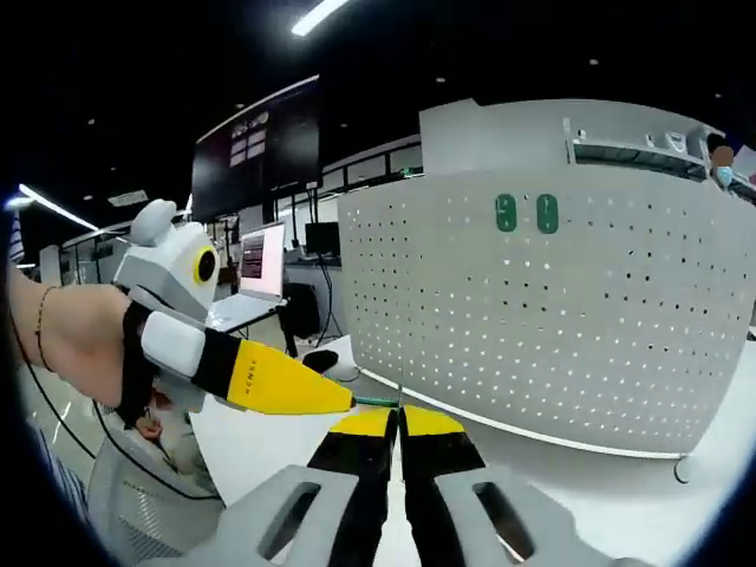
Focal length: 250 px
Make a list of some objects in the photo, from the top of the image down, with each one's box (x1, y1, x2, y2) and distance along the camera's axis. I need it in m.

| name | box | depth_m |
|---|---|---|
| black computer monitor | [191, 80, 319, 222] | 0.547 |
| black computer monitor | [305, 222, 340, 256] | 2.811 |
| silver laptop | [239, 222, 286, 302] | 0.749 |
| black computer mouse | [302, 350, 339, 373] | 0.559 |

